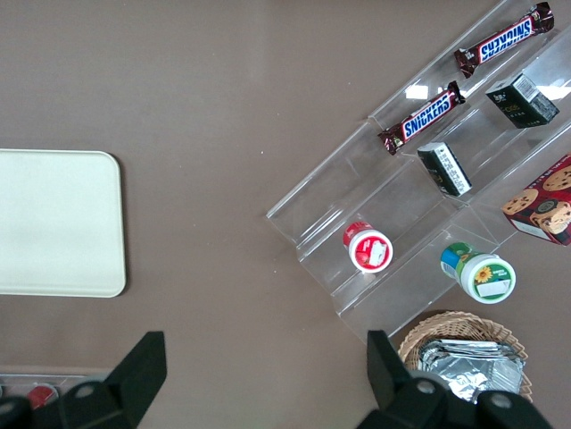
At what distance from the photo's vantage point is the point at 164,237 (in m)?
0.623

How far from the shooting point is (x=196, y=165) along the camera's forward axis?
0.602 metres

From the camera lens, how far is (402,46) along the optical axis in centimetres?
56.2

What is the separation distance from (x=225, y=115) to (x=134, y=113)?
15.2 cm

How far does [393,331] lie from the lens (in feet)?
1.752

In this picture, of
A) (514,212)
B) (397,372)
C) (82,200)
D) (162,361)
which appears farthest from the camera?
(82,200)

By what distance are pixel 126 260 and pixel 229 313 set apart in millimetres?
207

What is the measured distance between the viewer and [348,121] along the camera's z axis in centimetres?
58.3

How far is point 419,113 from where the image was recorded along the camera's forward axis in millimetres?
502

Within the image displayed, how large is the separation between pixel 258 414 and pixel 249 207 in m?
0.399

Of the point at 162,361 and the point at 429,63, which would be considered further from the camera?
the point at 429,63

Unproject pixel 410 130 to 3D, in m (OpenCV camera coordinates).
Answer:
(0.172, -0.116, 0.508)

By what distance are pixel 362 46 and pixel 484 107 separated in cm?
21.7

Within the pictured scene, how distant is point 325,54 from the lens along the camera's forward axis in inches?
22.29

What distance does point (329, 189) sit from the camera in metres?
0.599

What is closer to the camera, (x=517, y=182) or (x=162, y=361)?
(x=162, y=361)

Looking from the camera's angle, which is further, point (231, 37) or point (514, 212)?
point (231, 37)

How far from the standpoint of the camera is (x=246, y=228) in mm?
617

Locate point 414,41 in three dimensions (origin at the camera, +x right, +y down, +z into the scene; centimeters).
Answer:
(19.4, -26.8, 56.1)

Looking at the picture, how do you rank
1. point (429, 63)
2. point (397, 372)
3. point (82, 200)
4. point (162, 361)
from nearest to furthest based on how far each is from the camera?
point (397, 372) < point (162, 361) < point (429, 63) < point (82, 200)

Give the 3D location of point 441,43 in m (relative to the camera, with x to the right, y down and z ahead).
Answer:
(0.236, -0.264, 0.560)

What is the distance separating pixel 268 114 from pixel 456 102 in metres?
0.282

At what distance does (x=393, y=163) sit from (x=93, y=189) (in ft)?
1.678
